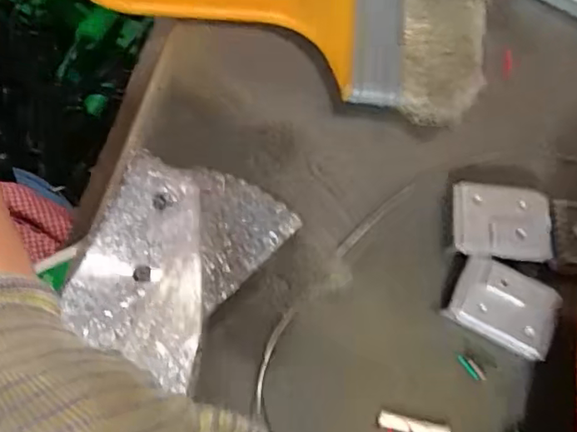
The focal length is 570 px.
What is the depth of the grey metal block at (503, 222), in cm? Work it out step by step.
Edge pixels: (452, 222), (551, 222)
True size ≈ 4.7 cm
Apparent size = 551 - 452 = 99 px
Distance = focal length · true size / apparent size = 570 · 4.7 / 99 = 27.1 cm
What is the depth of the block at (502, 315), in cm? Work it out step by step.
Edge pixels: (456, 283), (554, 331)
True size ≈ 5.0 cm
Apparent size = √((554 - 456)² + (331 - 283)²) = 109 px
Distance = focal length · true size / apparent size = 570 · 5.0 / 109 = 26.1 cm
